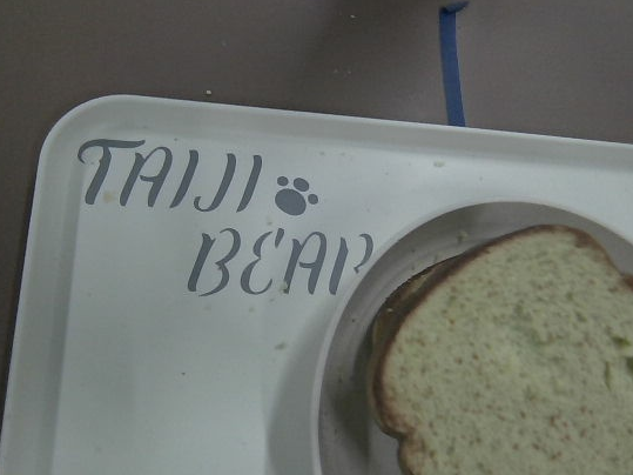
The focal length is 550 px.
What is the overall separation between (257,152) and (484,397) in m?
0.143

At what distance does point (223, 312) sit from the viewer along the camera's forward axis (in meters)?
0.229

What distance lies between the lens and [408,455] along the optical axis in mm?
189

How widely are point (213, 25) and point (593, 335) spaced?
0.730 feet

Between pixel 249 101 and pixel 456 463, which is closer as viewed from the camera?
pixel 456 463

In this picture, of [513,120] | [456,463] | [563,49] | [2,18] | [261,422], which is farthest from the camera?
[563,49]

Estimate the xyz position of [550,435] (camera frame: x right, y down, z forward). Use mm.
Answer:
(85, 72, 200)

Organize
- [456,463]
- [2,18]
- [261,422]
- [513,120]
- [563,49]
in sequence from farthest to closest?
1. [563,49]
2. [513,120]
3. [2,18]
4. [261,422]
5. [456,463]

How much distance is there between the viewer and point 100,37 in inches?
10.03

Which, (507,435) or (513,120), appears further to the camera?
(513,120)

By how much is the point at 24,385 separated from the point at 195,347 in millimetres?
63

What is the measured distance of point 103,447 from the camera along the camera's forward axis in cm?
20.3

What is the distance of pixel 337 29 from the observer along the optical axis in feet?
0.949

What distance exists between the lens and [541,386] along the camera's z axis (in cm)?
20.5

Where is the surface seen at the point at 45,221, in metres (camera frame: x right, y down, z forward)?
(-0.110, -0.006, 0.219)

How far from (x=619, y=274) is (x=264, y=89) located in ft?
0.584

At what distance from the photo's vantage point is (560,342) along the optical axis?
0.211 m

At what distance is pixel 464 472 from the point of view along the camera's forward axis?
19.0cm

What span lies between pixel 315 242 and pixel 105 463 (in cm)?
12.2

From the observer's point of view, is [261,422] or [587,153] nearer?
[261,422]

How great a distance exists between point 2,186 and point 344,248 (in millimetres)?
148

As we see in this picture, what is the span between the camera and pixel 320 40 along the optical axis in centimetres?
28.5

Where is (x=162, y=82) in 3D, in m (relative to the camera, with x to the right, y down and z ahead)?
(-0.072, -0.073, 0.255)
